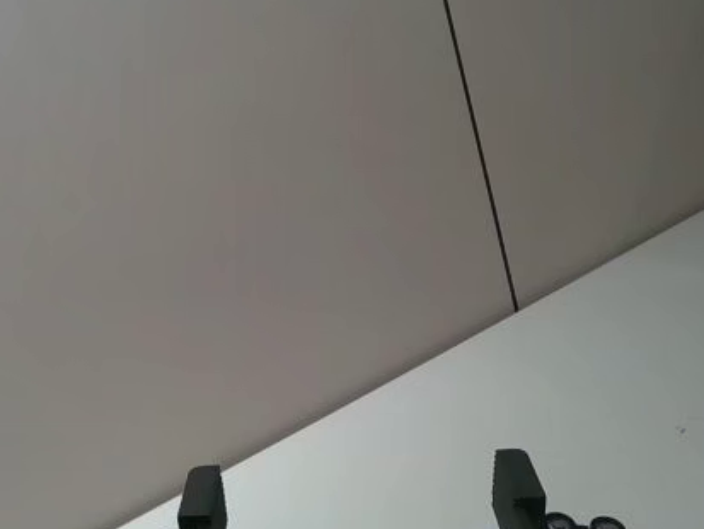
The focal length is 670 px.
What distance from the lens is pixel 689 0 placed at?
66.5cm

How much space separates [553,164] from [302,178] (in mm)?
248

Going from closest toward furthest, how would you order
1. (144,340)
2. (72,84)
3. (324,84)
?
1. (72,84)
2. (144,340)
3. (324,84)

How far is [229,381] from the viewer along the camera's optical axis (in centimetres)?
48.9

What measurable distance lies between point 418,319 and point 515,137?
0.590 ft

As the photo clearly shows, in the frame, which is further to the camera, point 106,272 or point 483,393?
point 483,393

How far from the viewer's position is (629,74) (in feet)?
2.105

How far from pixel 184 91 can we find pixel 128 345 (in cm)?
17.5

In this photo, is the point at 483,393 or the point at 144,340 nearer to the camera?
the point at 144,340

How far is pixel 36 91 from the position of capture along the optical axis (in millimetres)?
399

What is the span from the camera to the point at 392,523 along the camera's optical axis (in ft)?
1.295

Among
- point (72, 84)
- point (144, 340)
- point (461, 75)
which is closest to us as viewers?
point (72, 84)

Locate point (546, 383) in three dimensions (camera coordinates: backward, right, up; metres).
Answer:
(-0.489, 0.139, -0.085)

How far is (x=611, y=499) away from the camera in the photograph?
1.226 feet

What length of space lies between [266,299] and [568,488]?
0.778 feet

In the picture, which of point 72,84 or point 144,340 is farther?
point 144,340

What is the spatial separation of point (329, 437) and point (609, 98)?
406 mm

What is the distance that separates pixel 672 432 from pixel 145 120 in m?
0.382

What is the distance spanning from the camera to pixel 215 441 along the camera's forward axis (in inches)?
19.27

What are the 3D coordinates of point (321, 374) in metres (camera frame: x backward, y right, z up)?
(-0.525, -0.024, -0.085)

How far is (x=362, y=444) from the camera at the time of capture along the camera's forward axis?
1.554 feet

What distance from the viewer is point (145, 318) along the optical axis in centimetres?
45.3

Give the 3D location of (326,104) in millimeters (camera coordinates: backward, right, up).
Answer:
(-495, -19, 118)
